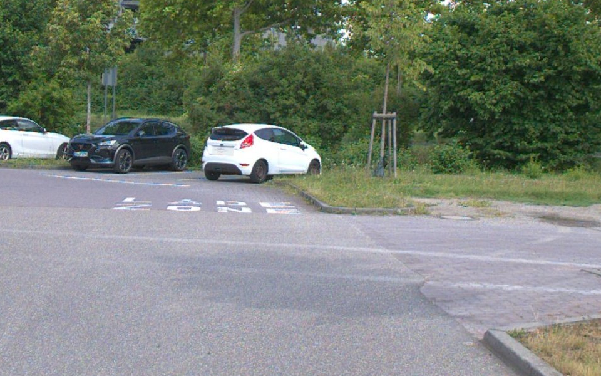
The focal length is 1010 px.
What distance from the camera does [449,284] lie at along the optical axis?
30.6 ft

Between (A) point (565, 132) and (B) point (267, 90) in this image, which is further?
(B) point (267, 90)

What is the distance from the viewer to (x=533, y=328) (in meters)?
7.07

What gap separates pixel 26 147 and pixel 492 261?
2307 centimetres

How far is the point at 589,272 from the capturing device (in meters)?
10.2

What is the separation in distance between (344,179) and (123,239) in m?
11.0

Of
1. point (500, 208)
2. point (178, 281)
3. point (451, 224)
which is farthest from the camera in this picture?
point (500, 208)

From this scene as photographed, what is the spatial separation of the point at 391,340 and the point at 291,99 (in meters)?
28.5

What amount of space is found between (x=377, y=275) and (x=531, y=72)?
861 inches

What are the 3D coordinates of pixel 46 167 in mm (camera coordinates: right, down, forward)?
(-7317, -552, 28757)

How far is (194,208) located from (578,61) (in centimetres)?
1696

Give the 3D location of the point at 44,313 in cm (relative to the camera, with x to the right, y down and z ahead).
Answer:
(-194, 91, 765)

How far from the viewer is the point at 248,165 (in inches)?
1001

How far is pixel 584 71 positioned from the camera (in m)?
31.2

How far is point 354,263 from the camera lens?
10.6 m

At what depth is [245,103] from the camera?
36.3 meters

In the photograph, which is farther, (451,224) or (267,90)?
(267,90)

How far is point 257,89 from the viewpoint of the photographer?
36726 millimetres

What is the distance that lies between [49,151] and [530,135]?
595 inches

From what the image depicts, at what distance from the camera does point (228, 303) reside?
320 inches

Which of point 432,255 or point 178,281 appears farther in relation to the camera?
point 432,255

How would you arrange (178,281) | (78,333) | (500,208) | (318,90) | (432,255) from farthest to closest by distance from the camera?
(318,90) > (500,208) > (432,255) > (178,281) > (78,333)

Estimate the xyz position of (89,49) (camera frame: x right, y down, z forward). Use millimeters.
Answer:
(-6654, -4156, 31293)
